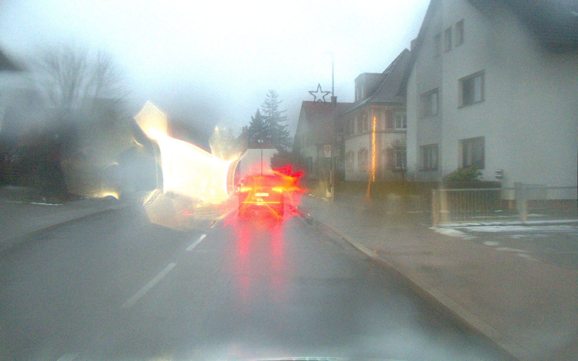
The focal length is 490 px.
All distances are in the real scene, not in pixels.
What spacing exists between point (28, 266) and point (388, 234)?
26.5 feet

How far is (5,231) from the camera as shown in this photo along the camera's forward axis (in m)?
13.9

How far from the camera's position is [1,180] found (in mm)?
25670

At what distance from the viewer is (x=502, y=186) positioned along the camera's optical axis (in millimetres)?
19587

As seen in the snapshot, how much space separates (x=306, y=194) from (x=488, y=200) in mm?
19282

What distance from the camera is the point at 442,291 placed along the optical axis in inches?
241

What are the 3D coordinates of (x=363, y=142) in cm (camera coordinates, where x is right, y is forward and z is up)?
(555, 3873, 270)

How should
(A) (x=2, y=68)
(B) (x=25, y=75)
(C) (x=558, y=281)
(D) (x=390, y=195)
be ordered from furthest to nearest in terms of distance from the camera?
(B) (x=25, y=75) > (A) (x=2, y=68) > (D) (x=390, y=195) > (C) (x=558, y=281)

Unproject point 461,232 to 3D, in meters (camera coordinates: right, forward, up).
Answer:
(4.21, 12.15, -1.32)

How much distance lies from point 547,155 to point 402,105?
17309 millimetres

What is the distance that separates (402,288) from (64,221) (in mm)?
13810

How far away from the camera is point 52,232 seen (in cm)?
1469

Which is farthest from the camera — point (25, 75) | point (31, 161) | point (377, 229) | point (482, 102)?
point (25, 75)

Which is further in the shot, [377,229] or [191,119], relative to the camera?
[191,119]

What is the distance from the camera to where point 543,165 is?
1967 cm

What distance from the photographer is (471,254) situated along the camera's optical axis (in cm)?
906

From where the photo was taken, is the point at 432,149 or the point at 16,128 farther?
the point at 16,128

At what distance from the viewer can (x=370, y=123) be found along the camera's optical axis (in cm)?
3658

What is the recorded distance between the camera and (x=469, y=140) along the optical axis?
23.2m

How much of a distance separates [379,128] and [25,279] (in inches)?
1221

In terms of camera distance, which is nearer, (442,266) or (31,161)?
(442,266)

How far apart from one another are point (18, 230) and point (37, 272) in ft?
22.8

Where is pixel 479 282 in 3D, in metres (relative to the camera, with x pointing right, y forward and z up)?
(2.57, 6.73, -1.38)
